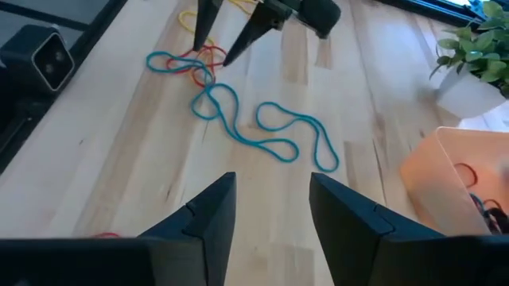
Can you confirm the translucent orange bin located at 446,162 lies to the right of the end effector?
Yes.
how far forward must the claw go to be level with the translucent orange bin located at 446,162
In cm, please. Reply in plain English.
Depth-wise, along the approach, the translucent orange bin located at 446,162 lies in front of the fingers by 13 cm.
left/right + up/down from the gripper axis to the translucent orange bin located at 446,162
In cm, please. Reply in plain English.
The sideways and vertical offset from the gripper's axis to the translucent orange bin located at 446,162 is 18 cm right and 5 cm down.
